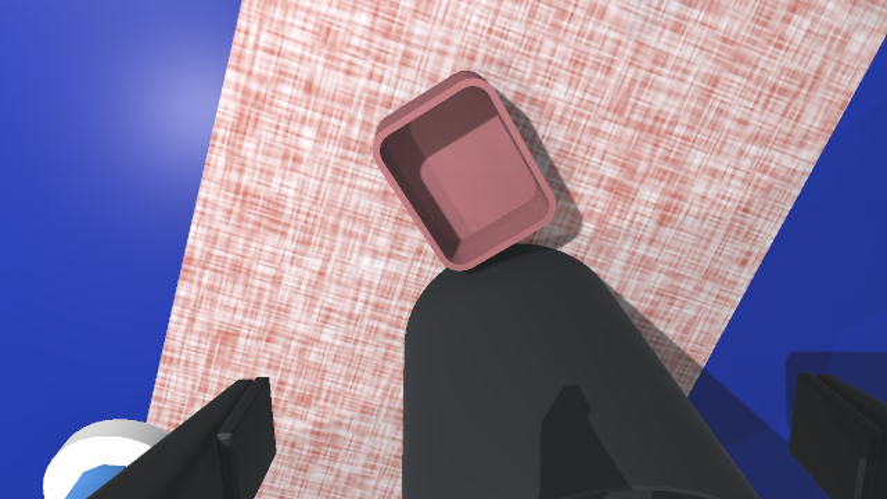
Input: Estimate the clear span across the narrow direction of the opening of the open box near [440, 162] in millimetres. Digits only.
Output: 61
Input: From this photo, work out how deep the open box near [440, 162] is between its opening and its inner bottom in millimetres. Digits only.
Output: 36
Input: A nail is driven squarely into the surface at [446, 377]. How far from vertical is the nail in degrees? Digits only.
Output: 90
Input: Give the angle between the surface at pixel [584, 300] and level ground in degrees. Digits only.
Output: 90
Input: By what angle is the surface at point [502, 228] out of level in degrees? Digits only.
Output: 90
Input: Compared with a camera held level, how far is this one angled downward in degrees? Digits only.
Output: 69
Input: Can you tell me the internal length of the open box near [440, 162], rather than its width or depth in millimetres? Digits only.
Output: 79
